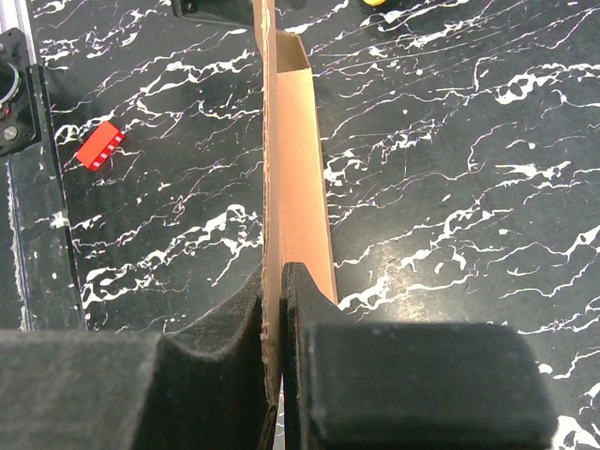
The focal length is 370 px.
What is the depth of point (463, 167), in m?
0.36
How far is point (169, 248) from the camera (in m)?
0.41
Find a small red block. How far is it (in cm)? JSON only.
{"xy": [107, 136], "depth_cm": 44.6}
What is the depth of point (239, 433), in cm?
7.5
